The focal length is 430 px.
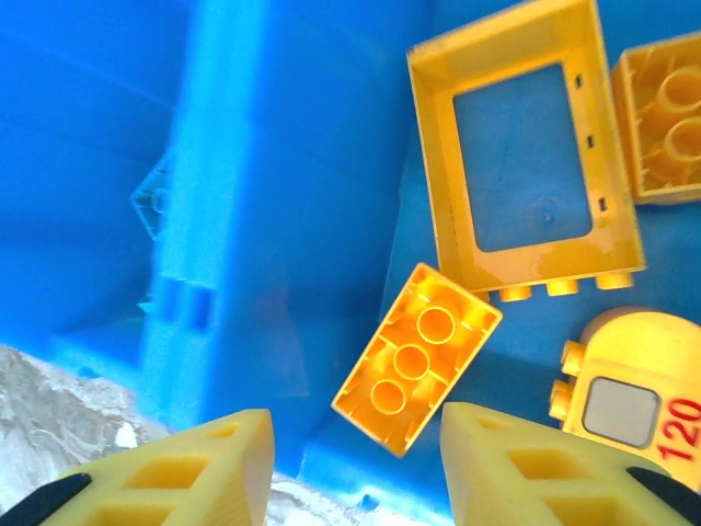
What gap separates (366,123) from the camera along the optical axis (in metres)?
0.154

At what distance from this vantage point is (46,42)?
19.3cm

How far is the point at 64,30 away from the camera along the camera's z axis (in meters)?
0.199

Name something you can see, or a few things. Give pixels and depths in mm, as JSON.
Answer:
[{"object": "blue bin", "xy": [274, 197], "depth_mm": 114}, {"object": "rounded yellow brick", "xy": [630, 400], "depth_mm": 130}]

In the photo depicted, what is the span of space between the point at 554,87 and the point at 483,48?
34mm

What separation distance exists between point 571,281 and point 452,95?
9.1cm

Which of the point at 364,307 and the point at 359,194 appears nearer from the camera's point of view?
the point at 359,194

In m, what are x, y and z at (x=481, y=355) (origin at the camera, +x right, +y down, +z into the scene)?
(0.054, 0.039, 0.179)

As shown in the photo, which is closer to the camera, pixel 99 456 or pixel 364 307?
pixel 364 307

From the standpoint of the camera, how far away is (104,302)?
0.238 m

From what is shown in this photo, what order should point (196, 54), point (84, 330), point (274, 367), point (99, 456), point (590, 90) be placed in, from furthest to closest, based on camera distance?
point (99, 456) → point (84, 330) → point (590, 90) → point (274, 367) → point (196, 54)

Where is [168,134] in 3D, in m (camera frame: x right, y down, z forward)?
(-0.112, -0.079, 0.259)

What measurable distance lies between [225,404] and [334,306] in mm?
57

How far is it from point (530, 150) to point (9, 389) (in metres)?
0.394

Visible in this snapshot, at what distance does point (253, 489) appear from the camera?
7.7 cm

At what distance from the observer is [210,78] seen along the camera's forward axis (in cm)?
10.1

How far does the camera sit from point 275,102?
0.354 feet

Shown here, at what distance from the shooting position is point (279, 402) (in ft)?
0.441
